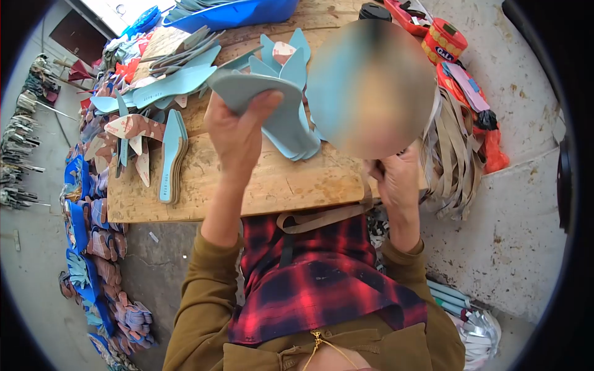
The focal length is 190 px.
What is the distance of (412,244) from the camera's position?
0.24 m

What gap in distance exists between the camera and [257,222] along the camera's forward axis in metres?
0.49

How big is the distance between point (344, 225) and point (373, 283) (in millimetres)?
262

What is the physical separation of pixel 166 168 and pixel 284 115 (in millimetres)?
397

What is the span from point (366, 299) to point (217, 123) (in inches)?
9.88

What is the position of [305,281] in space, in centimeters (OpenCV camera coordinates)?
(3.0, 12.7, 22.4)

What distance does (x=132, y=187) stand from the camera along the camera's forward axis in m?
0.51

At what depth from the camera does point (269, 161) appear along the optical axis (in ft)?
1.46

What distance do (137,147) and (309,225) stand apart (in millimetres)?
538

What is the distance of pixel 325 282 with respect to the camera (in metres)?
0.21

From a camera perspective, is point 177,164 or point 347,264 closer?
point 347,264

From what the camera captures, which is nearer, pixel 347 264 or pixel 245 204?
pixel 347 264

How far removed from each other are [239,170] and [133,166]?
58.1cm

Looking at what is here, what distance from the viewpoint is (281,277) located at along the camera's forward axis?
25.5 cm

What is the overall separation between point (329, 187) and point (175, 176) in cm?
39.9

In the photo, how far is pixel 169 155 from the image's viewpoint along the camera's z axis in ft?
1.50

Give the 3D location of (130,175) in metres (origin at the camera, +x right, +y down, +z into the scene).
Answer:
(-0.539, -0.035, 0.519)

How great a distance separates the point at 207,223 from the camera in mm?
257

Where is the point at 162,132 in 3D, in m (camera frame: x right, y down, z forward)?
(-0.348, -0.153, 0.460)

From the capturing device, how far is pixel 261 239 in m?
0.48
